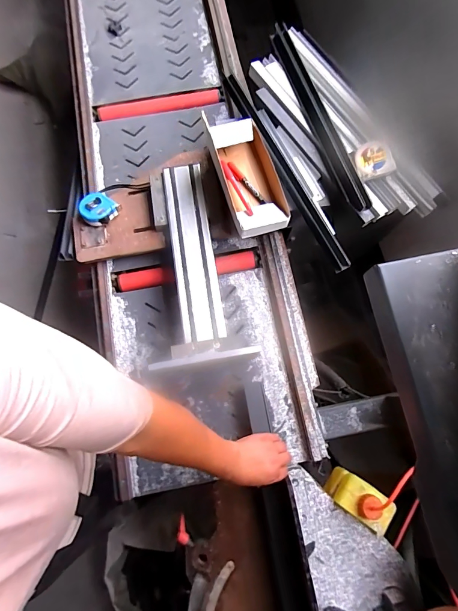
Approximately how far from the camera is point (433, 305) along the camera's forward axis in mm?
238

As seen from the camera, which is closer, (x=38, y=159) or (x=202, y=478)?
(x=202, y=478)

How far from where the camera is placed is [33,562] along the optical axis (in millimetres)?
266

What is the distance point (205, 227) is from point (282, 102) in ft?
1.007

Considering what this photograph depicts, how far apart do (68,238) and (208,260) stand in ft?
1.027

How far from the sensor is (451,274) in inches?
9.49

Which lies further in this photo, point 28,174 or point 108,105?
point 28,174

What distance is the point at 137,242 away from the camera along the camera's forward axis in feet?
2.351

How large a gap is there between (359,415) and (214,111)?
2.548ft

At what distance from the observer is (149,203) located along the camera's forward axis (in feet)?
2.436

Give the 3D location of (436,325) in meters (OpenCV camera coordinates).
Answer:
(0.141, 0.014, 0.235)

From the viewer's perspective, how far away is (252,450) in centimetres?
56.1

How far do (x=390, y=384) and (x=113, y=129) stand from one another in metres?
1.055

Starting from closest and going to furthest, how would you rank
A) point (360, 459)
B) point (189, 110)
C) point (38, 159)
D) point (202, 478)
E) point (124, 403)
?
point (124, 403), point (202, 478), point (189, 110), point (360, 459), point (38, 159)

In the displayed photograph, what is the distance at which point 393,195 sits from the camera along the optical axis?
2.137ft

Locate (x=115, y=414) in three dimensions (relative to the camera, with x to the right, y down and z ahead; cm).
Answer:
(-10.4, 9.9, 31.4)

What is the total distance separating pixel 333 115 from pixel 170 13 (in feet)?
1.870

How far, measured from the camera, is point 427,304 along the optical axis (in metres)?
0.238

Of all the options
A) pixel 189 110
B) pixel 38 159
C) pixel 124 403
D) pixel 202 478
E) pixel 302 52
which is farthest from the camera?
pixel 38 159

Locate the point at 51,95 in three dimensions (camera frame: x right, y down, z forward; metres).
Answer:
(-0.804, -0.948, 1.562)

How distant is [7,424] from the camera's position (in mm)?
231

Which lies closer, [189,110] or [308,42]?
[308,42]

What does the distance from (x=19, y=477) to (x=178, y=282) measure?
0.455m
